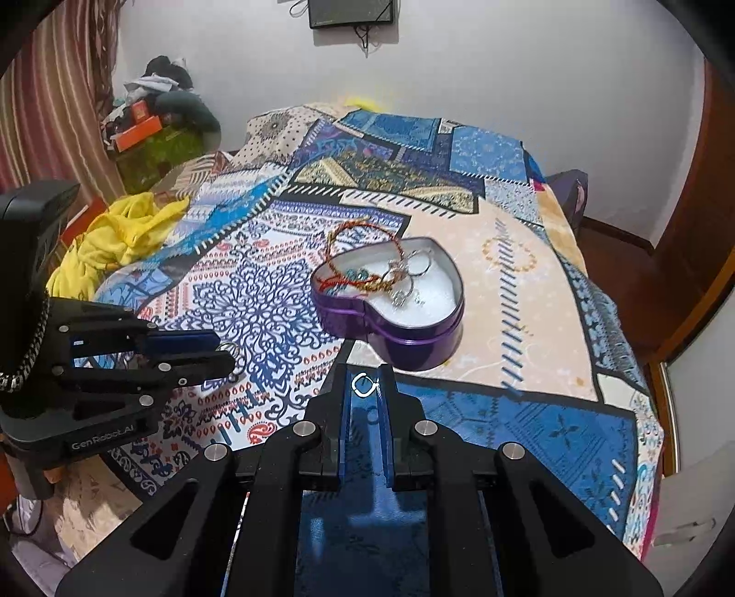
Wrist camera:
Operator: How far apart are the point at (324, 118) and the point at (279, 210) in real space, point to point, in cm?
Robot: 45.7 centimetres
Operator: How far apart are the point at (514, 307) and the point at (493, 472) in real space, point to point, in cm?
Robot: 15.2 centimetres
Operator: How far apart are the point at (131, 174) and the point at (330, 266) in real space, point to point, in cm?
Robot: 179.6 centimetres
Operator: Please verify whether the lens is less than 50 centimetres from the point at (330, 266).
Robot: yes
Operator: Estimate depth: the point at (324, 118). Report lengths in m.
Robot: 0.608 metres
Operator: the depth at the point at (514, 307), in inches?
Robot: 7.3 inches
